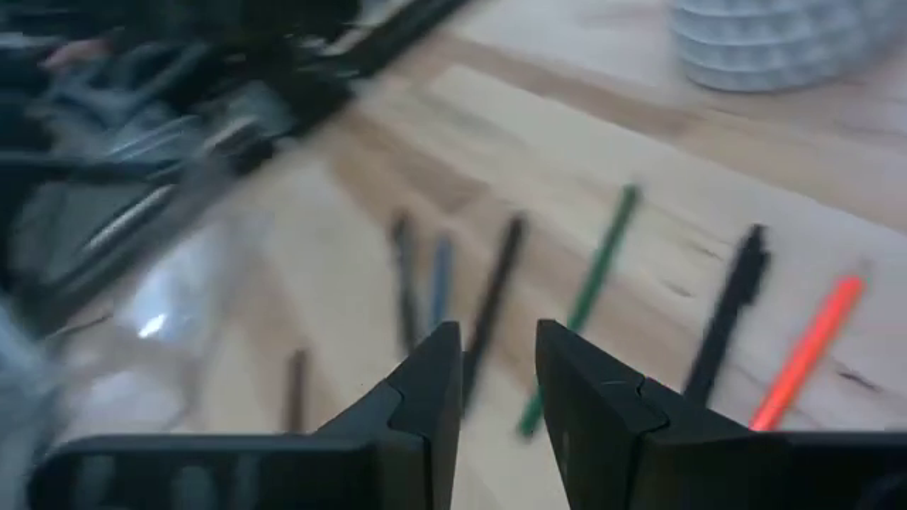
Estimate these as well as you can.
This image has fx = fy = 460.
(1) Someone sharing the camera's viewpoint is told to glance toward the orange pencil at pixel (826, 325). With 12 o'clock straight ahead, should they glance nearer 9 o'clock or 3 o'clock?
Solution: 3 o'clock.
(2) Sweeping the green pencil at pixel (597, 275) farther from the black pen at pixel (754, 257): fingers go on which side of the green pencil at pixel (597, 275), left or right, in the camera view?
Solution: Right.
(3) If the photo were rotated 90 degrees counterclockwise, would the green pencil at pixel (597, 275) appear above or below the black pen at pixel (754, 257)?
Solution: Below.
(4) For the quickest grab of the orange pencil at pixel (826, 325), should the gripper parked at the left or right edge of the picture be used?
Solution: Right.
